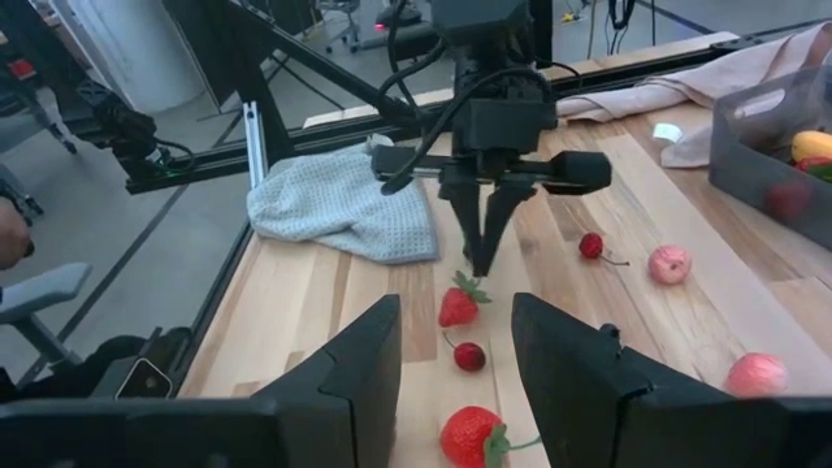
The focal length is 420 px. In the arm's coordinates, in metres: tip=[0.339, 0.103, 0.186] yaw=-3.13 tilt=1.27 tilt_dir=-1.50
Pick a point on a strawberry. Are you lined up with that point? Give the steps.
Strawberry: at (463, 297)
Going straight down, the gripper lands: below the picture
Error right in the picture ~ -0.005 m
Error up in the picture ~ 0.169 m
Picture right, in the arm's axes = (cos(yaw), sin(yaw)) = (cos(-3.13), sin(-3.13)) = (-1.000, -0.012)
Picture up, in the arm's axes = (-sin(yaw), cos(yaw)) = (0.012, -1.000)
Move = error right * picture right + error up * picture up = -0.005 * (-1.000, -0.012) + 0.169 * (0.012, -1.000) = (0.007, -0.169) m
Goal = tip + move = (0.339, 0.103) + (0.007, -0.169) = (0.346, -0.066) m
Distance to move = sqrt(0.007**2 + (-0.169)**2) = 0.169 m
Lined up (within 0.02 m)? 0.169 >= 0.02, so no
